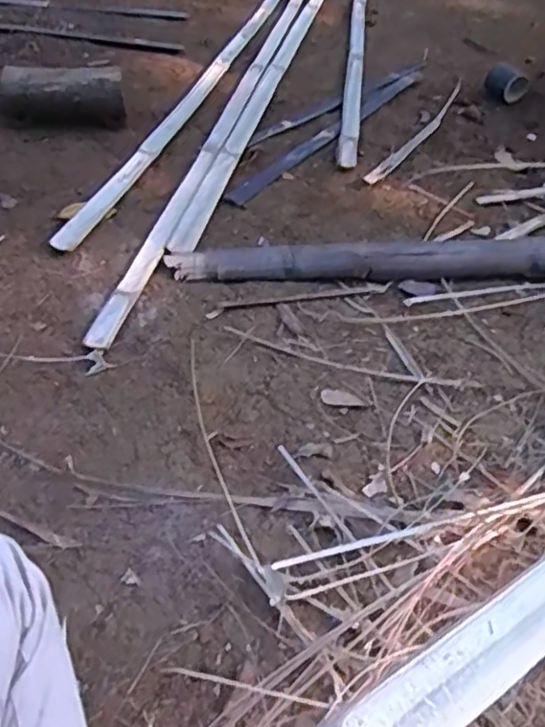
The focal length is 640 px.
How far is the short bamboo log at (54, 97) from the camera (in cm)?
156.5
